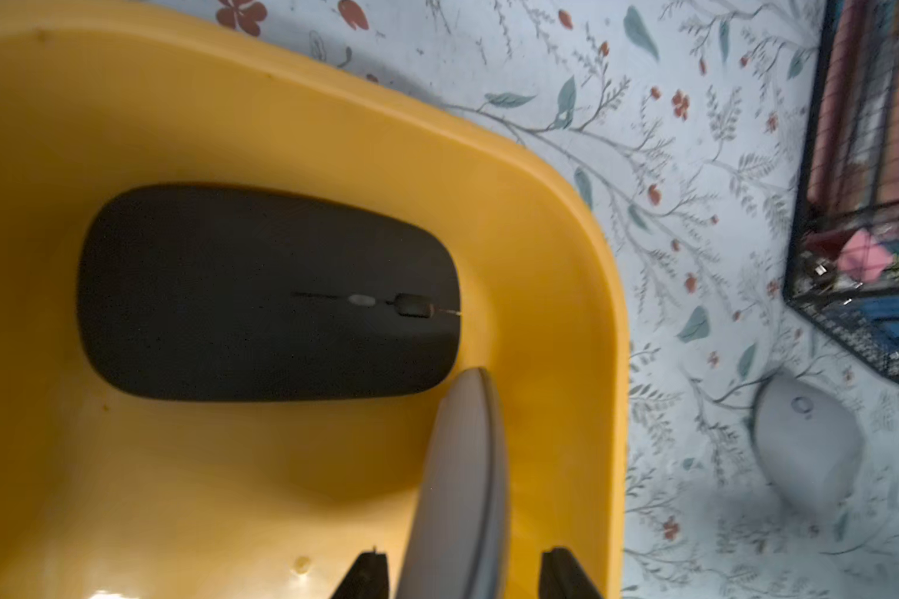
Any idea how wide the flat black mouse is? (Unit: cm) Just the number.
5.6
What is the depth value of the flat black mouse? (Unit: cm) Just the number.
11.0
